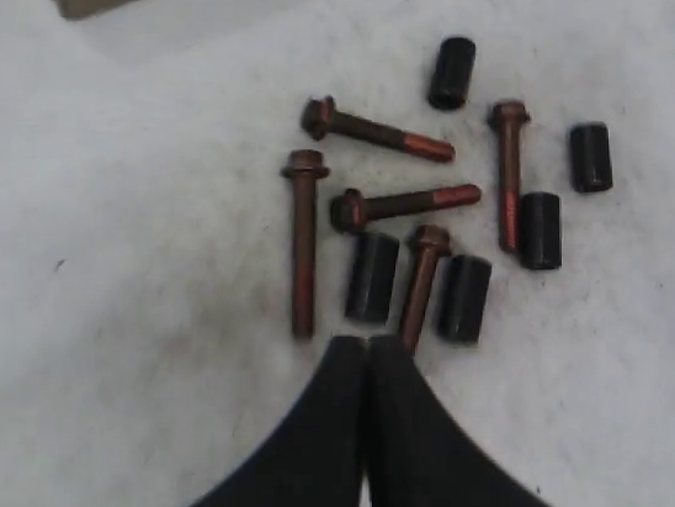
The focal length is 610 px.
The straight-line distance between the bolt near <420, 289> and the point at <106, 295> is 4.6 inches.
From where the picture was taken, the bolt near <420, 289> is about 9.6 inches away.
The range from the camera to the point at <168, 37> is 9.3 inches.
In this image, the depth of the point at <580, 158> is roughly 11.4 inches.
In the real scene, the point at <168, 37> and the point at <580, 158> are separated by 7.7 inches, point to point.
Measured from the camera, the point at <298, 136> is 9.7 inches away.
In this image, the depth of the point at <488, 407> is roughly 10.0 inches.
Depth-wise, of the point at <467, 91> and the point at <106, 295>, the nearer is the point at <106, 295>.
